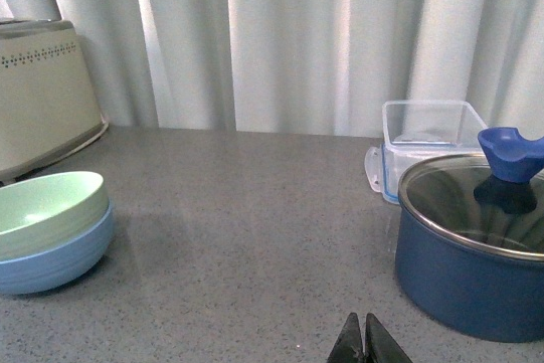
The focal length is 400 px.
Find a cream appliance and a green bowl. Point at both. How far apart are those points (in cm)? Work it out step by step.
Cream appliance: at (48, 114), depth ≈ 59.6 cm
Green bowl: at (23, 206), depth ≈ 39.9 cm
Gap across the image ≈ 18.8 cm
Depth gap = 59.6 - 39.9 = 19.7 cm
Straight-line distance = sqrt(gap across the image^2 + depth gap^2) = sqrt(18.8^2 + 19.7^2) = 27.2 cm
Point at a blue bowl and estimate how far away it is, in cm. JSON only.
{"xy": [41, 271], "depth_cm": 32.2}
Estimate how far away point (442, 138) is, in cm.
68.2
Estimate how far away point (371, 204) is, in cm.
50.6
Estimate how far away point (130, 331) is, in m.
0.320
